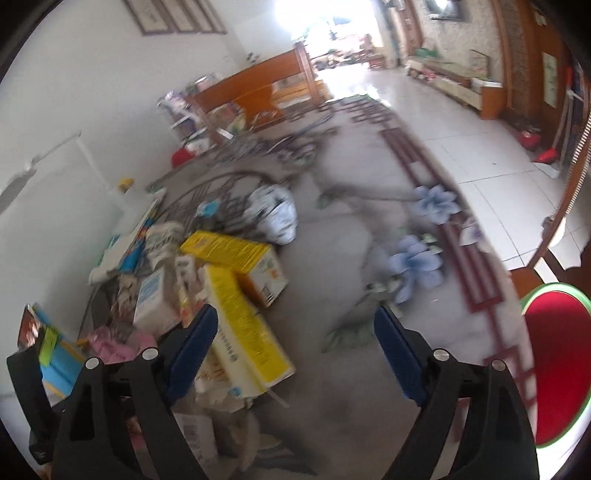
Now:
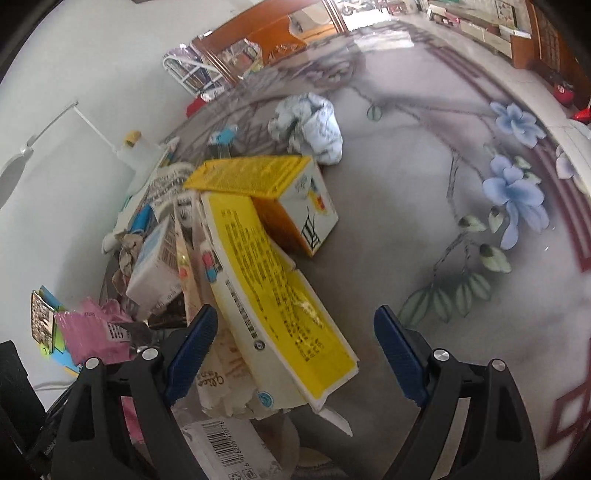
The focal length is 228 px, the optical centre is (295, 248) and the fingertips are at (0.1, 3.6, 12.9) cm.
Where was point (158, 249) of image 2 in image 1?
[161, 293]
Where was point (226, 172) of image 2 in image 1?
[215, 246]
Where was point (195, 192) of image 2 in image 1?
[192, 258]
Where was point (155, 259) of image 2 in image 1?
[159, 300]
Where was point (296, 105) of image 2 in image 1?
[265, 198]
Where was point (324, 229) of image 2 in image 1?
[277, 290]
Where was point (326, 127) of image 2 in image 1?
[285, 215]
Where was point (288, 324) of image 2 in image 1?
[251, 344]
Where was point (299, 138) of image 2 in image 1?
[264, 224]
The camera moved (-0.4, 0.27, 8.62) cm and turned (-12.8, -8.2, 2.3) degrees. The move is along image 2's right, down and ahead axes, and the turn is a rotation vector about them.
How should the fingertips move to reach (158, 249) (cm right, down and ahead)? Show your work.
In image 1: (161, 293)
Lens distortion: too large to triangulate
Depth: about 16.9 cm
Right of the camera: about -11.7 cm
Down from the camera: about 0.1 cm
Offset = (right, down, depth) - fingertips = (-11.7, 0.1, 16.9) - (0.1, 3.6, 12.9) = (-11.8, -3.5, 4.0) cm
Would the fingertips close on that exact spot? no
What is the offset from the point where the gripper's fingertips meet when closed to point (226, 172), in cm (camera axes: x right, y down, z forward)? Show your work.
In image 1: (215, 246)
Lens distortion: too large to triangulate
Depth: about 15.3 cm
Right of the camera: about -5.0 cm
Down from the camera: about -5.5 cm
Offset = (right, down, depth) - fingertips = (-5.0, -5.5, 15.3) - (0.1, 3.6, 12.9) = (-5.1, -9.1, 2.4) cm
Would the fingertips close on that exact spot? no
